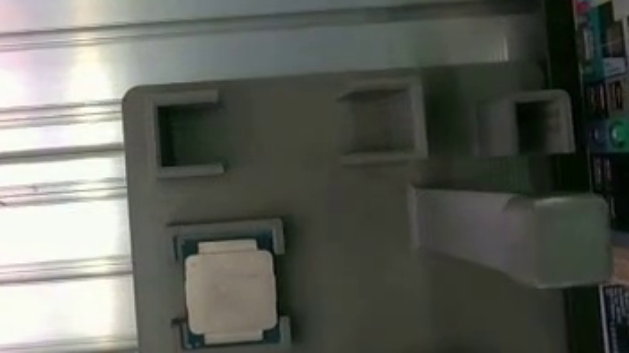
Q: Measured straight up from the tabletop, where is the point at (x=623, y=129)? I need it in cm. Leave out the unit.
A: 4.6
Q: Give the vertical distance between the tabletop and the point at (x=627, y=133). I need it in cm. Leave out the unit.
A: 5.0
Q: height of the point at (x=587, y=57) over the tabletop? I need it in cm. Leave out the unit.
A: 3.0
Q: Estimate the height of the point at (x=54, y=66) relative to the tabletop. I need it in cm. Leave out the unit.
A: 0.0
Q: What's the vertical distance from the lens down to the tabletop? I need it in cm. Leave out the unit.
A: 36.6
